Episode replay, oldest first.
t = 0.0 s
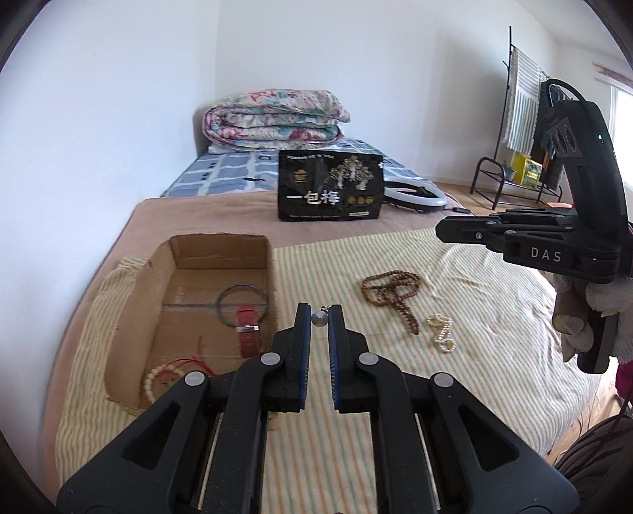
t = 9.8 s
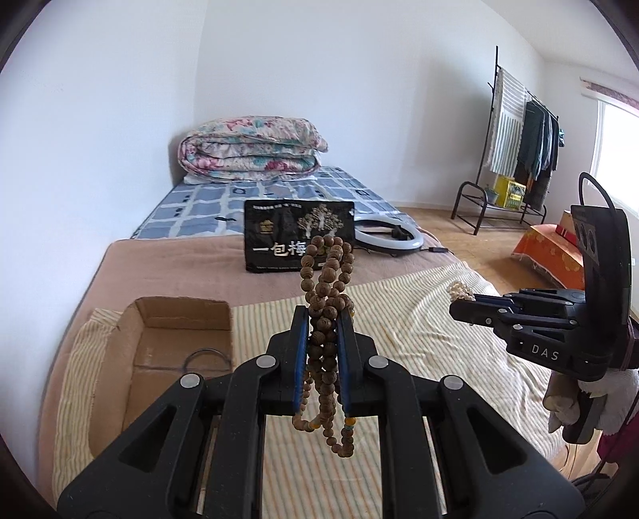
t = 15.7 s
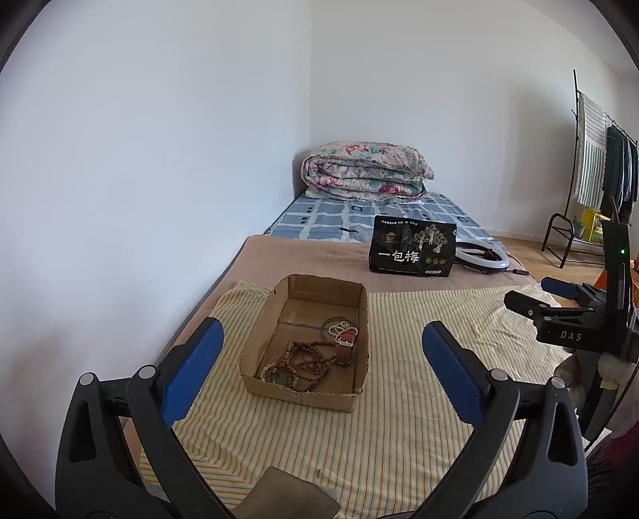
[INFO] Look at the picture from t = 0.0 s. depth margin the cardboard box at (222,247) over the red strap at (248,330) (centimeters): 12.7
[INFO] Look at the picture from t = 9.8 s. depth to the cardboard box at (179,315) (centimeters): 32.4
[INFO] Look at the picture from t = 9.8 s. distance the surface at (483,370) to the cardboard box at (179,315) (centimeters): 50.9
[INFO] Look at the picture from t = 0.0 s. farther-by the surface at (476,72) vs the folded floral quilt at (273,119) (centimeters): 32.1
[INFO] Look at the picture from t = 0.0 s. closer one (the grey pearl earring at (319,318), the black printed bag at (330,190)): grey pearl earring
